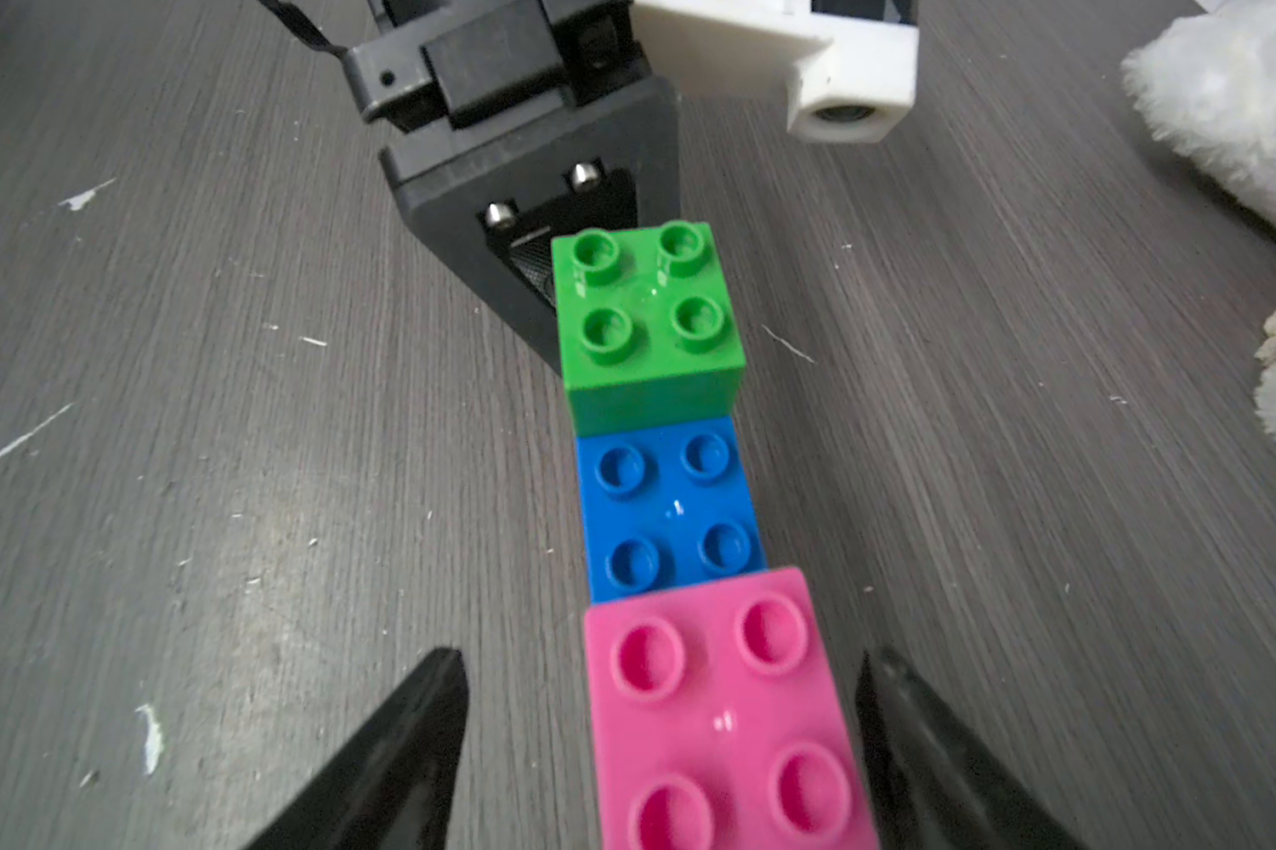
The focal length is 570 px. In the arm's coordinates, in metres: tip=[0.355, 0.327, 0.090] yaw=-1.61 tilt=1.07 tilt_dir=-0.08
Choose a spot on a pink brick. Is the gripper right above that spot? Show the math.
Pink brick: at (721, 716)
Where the gripper would land: (685, 673)
Error right in the image ~ 0.003 m
Error up in the image ~ -0.007 m
Image right, in the arm's axes = (cos(yaw), sin(yaw)) = (cos(-1.61), sin(-1.61)) = (-0.039, -0.999)
Image up, in the arm's axes = (-sin(yaw), cos(yaw)) = (0.999, -0.039)
Move = error right * image right + error up * image up = 0.003 * (-0.039, -0.999) + (-0.007) * (0.999, -0.039) = (-0.007, -0.003) m
Target = tip + move = (0.355, 0.327) + (-0.007, -0.003) = (0.348, 0.324) m
Distance to move = sqrt((-0.007)**2 + (-0.003)**2) = 0.008 m
Lined up (within 0.02 m)? 0.008 < 0.02, so yes
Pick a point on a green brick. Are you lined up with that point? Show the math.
Green brick: at (646, 318)
Where the gripper would land: (685, 673)
Error right in the image ~ -0.009 m
Error up in the image ~ 0.051 m
Image right, in the arm's axes = (cos(yaw), sin(yaw)) = (cos(-1.61), sin(-1.61)) = (-0.039, -0.999)
Image up, in the arm's axes = (-sin(yaw), cos(yaw)) = (0.999, -0.039)
Move = error right * image right + error up * image up = -0.009 * (-0.039, -0.999) + 0.051 * (0.999, -0.039) = (0.051, 0.007) m
Target = tip + move = (0.355, 0.327) + (0.051, 0.007) = (0.406, 0.334) m
Distance to move = sqrt(0.051**2 + 0.007**2) = 0.051 m
Lined up (within 0.02 m)? 0.051 >= 0.02, so no
